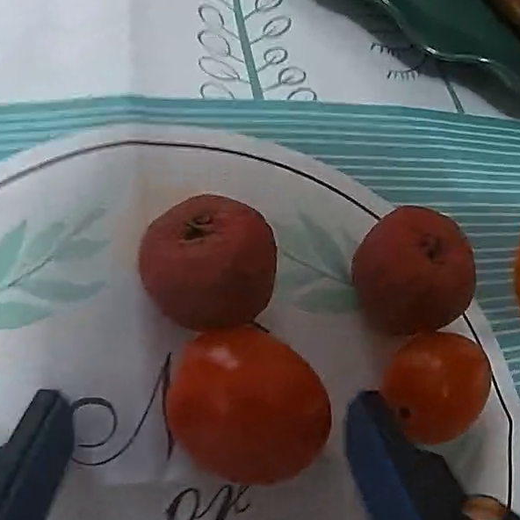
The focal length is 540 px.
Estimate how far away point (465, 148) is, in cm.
17.5
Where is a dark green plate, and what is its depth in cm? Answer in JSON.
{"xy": [436, 8], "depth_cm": 19.5}
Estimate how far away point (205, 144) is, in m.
0.159
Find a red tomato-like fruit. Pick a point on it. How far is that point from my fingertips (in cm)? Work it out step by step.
Where the fingertips would meet: pixel (200, 405), depth ≈ 13.1 cm
Red tomato-like fruit: pixel (246, 405), depth ≈ 10.5 cm
Forward = object depth - fingertip depth = 10.5 - 13.1 = -2.6 cm
Right of the fingertips ≈ 0.9 cm
Down from the fingertips ≈ -0.7 cm
Distance = √(forward² + right² + down²) = √((-2.6)² + 0.9² + (-0.7)²) = 2.8 cm
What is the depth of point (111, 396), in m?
0.128
